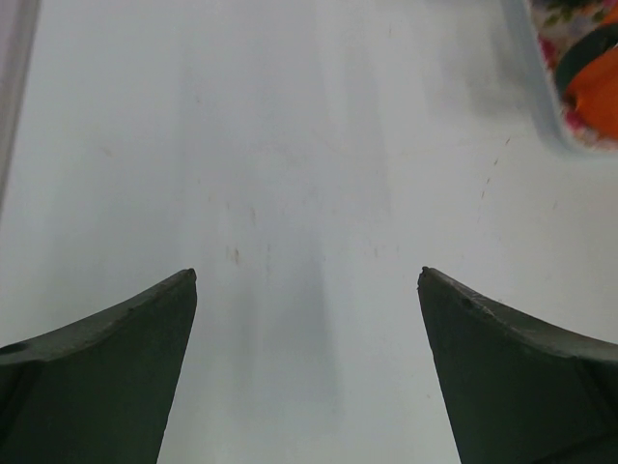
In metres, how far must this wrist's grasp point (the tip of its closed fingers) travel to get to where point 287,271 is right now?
0.096

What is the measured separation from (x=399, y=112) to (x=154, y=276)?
0.676 feet

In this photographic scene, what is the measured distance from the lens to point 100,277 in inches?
9.83

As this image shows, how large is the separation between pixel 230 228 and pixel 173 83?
0.132m

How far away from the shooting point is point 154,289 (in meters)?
0.123

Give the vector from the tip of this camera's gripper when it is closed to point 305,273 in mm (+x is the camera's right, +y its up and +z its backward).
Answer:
(-2, -7, -94)

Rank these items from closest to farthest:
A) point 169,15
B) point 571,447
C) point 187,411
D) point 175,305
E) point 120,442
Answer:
1. point 571,447
2. point 120,442
3. point 175,305
4. point 187,411
5. point 169,15

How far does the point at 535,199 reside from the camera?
250 mm

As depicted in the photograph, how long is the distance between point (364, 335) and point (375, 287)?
0.100 ft

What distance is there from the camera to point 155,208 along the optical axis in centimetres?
26.3

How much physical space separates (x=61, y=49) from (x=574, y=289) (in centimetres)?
42.2

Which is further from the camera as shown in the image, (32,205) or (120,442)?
(32,205)

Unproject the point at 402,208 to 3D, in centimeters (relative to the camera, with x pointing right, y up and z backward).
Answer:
(6.0, 1.8, -25.3)

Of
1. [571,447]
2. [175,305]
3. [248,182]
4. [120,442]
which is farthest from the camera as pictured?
[248,182]

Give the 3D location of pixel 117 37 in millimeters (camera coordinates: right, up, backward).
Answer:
(-162, 164, -311)

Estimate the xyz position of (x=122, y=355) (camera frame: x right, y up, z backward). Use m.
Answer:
(-0.047, -0.030, -0.093)

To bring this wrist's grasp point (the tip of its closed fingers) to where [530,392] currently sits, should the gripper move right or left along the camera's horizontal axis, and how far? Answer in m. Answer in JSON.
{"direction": "right", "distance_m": 0.046}

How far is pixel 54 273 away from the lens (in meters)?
0.252

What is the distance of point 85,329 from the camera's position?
0.090 m

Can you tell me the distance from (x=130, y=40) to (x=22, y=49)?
9.3 centimetres

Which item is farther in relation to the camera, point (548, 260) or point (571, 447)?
point (548, 260)

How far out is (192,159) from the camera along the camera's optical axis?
10.73 inches

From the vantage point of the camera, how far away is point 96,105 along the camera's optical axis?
0.291 m

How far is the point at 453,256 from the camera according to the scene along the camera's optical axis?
0.794 feet

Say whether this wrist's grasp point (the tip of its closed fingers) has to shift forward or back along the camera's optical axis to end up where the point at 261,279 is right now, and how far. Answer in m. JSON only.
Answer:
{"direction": "forward", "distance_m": 0.095}

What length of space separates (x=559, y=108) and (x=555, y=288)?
12.7 cm

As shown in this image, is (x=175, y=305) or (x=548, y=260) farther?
(x=548, y=260)
